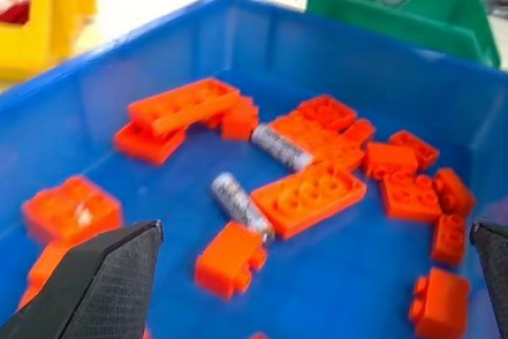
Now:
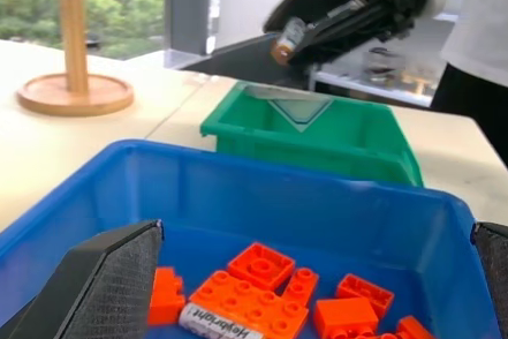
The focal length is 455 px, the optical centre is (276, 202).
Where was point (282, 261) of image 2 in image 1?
[346, 111]
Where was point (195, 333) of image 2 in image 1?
[261, 148]
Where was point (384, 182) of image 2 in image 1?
[454, 55]
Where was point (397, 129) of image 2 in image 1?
[488, 24]
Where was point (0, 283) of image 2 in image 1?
[122, 67]
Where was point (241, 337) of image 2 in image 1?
[296, 154]
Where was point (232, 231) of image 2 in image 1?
[308, 87]
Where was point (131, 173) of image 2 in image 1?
[230, 22]
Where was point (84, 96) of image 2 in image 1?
out of view
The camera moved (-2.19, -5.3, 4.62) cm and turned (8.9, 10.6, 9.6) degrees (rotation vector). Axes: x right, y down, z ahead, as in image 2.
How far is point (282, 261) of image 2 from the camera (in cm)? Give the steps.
Match in image 1: (346, 111)
Lens distortion: small
Corrected for the turn = (346, 111) rotated by (-8.9, -10.6, -9.6) degrees = (251, 180)
Disparity in y = 180 - 261 = -81 px
Pixels from centre = 180 - 202 = -22 px
Depth = (focal length * move down - pixels from centre * move ahead) / disparity = (455 * (-5.3) - (-22) * 4.62) / (-81) = (-2411.5 - (-101.64)) / (-81) = -2309.86 / (-81) = 28.5 cm
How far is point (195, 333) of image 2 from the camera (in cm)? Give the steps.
Match in image 1: (261, 148)
Lens distortion: small
Corrected for the turn = (261, 148) rotated by (-8.9, -10.6, -9.6) degrees = (173, 229)
Disparity in y = 229 - 333 = -104 px
Pixels from centre = 229 - 202 = 27 px
Depth = (focal length * move down - pixels from centre * move ahead) / disparity = (455 * (-5.3) - 27 * 4.62) / (-104) = (-2411.5 - 124.74) / (-104) = -2536.24 / (-104) = 24.4 cm
